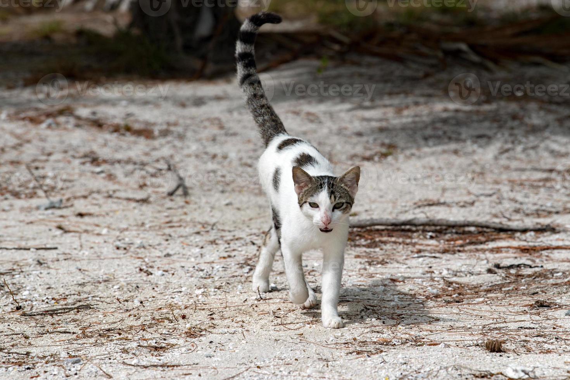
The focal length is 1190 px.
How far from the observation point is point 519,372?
216 inches

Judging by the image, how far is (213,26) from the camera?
19266 mm

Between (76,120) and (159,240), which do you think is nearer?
(159,240)

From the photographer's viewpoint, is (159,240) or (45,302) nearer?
(45,302)

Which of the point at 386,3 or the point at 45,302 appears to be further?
the point at 386,3

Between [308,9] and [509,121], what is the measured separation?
11188mm

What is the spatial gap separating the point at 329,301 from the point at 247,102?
226cm

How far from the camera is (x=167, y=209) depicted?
11.4 meters

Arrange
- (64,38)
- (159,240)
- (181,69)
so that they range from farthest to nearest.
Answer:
1. (64,38)
2. (181,69)
3. (159,240)

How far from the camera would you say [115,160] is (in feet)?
43.7

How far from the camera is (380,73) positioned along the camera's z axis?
18875 mm

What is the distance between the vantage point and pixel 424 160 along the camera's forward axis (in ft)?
45.4

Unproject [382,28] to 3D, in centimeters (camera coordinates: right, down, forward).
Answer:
(177, -293, 2148)

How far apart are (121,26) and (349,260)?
1546cm

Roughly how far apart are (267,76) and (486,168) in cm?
600

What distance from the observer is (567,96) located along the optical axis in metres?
17.3

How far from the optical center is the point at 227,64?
19406 mm

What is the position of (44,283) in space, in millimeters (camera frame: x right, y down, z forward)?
(-1658, 642, 8187)

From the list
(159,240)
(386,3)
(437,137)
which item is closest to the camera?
(159,240)

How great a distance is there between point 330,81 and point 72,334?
11.8 m

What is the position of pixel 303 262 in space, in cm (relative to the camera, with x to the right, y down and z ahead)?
(14, 58, 941)

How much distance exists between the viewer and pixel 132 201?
1157cm

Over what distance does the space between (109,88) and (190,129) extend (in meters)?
3.06
